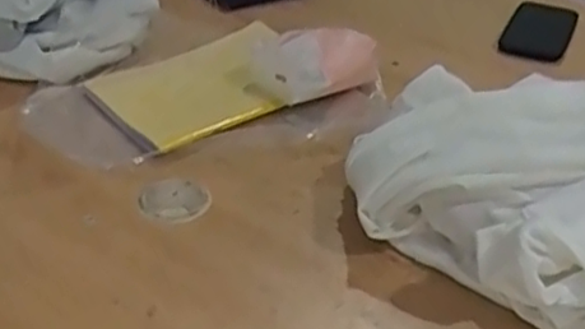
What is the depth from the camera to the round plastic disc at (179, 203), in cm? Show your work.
Opposite edges: (138, 200), (211, 200)
True size across the view ≈ 6.6 cm
Size in the image = 211 - 138 = 73 px
Focal length ≈ 760 px
Distance = focal length * true size / size in the image = 760 * 6.6 / 73 = 68.7 cm
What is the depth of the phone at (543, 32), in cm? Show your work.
Opposite edges: (505, 25), (571, 39)
True size across the view ≈ 8.6 cm
Size in the image = sqrt((571 - 505)^2 + (39 - 25)^2) = 67 px
Distance = focal length * true size / size in the image = 760 * 8.6 / 67 = 97.6 cm
